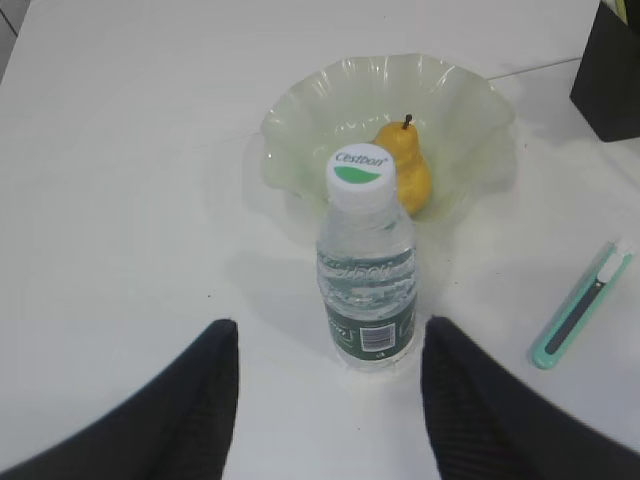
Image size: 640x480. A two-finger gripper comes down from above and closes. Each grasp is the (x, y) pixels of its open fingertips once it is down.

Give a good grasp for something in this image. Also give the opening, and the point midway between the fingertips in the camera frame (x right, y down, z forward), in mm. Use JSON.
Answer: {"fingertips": [[284, 205], [445, 233]], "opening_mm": 81, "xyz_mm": [20, -2, 242]}

